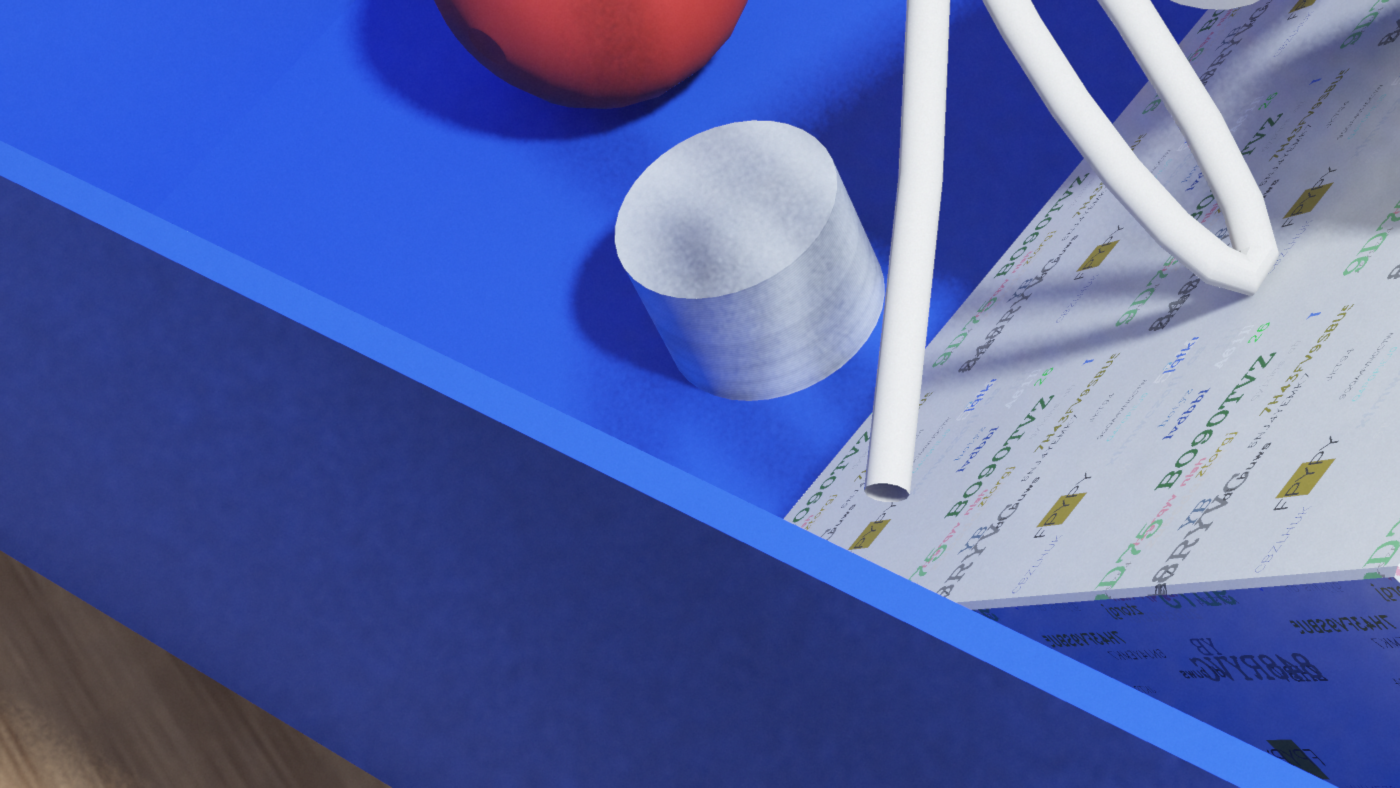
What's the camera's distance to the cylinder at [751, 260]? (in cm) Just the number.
60.1

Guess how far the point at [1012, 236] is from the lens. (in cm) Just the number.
62.5

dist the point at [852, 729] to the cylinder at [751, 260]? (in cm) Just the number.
20.9

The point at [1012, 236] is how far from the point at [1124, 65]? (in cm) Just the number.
4.3

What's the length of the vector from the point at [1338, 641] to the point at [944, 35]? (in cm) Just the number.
11.8

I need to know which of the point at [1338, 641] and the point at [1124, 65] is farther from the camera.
point at [1124, 65]

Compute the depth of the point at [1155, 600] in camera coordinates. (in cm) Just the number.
40.8

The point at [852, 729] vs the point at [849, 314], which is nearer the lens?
point at [852, 729]

